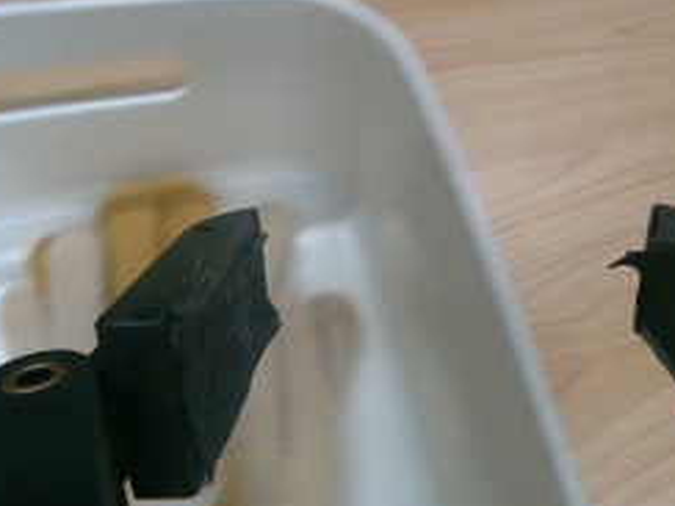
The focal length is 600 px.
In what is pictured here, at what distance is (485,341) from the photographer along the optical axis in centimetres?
23.9

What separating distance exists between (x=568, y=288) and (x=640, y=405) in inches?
2.20

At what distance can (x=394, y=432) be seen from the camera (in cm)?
22.4

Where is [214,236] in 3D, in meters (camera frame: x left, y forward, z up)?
(0.019, 0.097, 0.003)

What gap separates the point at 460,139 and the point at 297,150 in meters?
0.077

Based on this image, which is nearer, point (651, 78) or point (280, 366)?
point (280, 366)

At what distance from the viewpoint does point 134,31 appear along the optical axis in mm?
180

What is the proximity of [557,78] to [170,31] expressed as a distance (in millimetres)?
192

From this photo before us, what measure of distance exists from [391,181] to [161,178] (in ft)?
0.304

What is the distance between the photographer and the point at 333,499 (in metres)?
0.208

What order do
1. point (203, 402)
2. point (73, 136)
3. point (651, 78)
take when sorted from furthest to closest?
point (651, 78) > point (73, 136) > point (203, 402)

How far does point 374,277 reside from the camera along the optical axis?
24.5cm

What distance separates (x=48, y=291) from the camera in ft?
0.751

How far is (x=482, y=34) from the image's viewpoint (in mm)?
295

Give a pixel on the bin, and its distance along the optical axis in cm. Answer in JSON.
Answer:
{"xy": [286, 106], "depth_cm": 21.9}

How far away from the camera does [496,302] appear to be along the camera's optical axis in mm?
244

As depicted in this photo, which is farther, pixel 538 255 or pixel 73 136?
pixel 538 255

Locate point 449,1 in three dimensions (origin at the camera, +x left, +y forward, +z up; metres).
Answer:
(-0.057, 0.301, 0.128)
